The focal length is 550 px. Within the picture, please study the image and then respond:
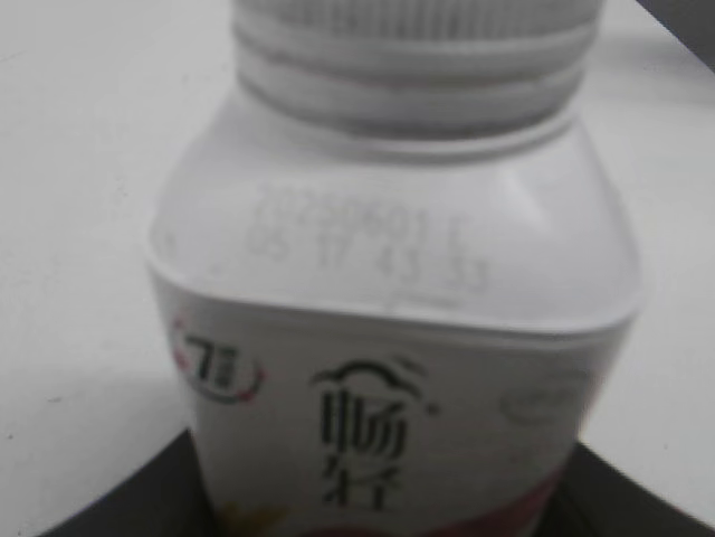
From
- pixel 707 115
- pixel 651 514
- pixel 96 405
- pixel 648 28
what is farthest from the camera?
pixel 648 28

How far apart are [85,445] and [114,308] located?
0.045 meters

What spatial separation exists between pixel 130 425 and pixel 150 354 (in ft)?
0.073

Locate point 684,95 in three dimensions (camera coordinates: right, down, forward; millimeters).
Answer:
(186, -88, 317)

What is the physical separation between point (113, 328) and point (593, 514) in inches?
5.23

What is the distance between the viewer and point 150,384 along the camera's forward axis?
0.143 metres

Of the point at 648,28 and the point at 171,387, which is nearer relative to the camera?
the point at 171,387

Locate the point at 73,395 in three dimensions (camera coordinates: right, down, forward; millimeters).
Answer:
(-72, 36, 140)

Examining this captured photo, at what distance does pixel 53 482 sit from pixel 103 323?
4.8 centimetres

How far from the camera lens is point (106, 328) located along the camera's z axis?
157 mm

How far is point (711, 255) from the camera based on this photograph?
0.202 metres

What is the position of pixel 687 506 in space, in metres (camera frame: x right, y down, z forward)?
(0.072, 0.056, 0.121)

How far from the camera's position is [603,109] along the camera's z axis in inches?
11.82

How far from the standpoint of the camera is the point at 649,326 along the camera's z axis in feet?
0.551

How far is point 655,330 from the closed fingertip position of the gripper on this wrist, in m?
0.099

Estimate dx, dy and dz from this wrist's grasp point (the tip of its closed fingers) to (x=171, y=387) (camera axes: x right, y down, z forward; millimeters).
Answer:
(-51, 0, 23)

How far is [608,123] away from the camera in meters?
0.287

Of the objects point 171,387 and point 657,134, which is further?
point 657,134

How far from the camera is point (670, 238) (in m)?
0.209

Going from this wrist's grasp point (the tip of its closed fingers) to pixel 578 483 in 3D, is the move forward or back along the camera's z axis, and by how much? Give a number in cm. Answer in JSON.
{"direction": "back", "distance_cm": 4.3}

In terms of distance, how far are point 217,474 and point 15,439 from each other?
0.256 ft

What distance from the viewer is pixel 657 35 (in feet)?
1.289

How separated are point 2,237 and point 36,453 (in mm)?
90

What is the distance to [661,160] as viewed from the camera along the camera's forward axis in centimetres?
25.9

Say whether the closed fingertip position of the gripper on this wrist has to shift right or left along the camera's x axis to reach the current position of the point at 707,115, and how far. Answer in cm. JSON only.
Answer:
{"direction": "right", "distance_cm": 18.5}

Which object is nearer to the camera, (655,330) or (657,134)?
(655,330)

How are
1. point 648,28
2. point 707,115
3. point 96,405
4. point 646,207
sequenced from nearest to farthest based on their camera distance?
point 96,405 < point 646,207 < point 707,115 < point 648,28
